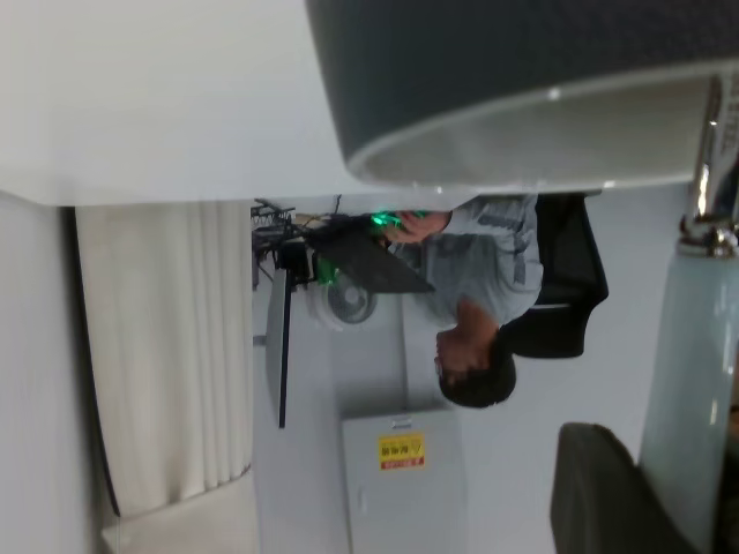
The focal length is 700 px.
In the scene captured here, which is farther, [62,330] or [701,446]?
[62,330]

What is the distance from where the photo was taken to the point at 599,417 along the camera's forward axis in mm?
3655

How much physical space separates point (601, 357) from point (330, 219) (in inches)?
90.13

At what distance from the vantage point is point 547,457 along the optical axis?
12.010ft

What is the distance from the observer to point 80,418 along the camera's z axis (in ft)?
2.62

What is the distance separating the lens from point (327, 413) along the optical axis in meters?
3.64

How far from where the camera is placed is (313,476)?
3643mm

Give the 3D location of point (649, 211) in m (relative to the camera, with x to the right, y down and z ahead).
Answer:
(1.454, -0.364, 3.603)

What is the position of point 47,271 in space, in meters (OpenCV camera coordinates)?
(-0.320, -0.011, 0.717)

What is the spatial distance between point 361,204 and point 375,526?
256.5cm

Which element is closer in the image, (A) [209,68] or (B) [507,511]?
(A) [209,68]

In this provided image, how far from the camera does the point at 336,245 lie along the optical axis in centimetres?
204.8

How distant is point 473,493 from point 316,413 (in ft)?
3.00

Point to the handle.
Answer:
[693, 381]

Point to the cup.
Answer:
[508,87]

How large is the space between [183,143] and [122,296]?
343 mm

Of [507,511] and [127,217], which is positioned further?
[507,511]

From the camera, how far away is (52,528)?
70.7 cm

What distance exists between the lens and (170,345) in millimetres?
787

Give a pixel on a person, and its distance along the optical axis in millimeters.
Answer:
(495,293), 2267 millimeters
